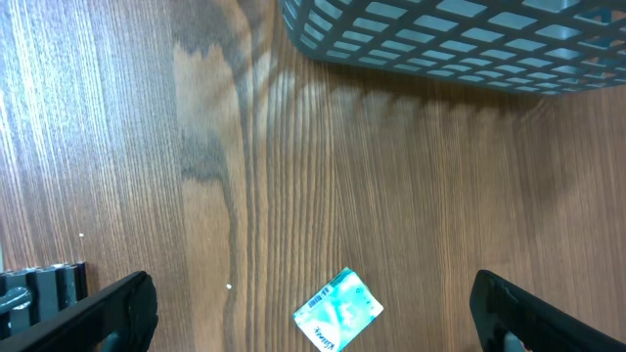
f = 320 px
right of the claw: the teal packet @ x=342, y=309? Yes
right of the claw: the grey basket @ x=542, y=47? Yes
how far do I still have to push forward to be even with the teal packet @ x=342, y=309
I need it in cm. 14.9
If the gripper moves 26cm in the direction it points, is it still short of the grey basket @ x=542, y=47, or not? No
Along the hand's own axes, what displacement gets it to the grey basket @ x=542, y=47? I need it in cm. 15.9 to the right, 5.7 up and 16.6 forward
